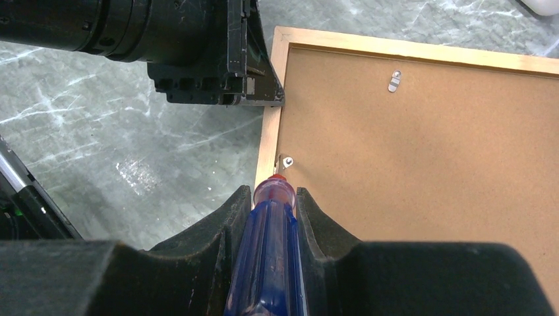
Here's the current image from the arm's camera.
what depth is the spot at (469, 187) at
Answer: 25.7 cm.
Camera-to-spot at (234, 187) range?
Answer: 26.6 cm.
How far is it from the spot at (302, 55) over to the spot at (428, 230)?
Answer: 19.5 cm.
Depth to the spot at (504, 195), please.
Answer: 25.7 cm.
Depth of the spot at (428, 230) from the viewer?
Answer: 25.3 cm.
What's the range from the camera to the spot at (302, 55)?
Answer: 26.6 cm.
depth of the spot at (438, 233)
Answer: 25.3 cm.
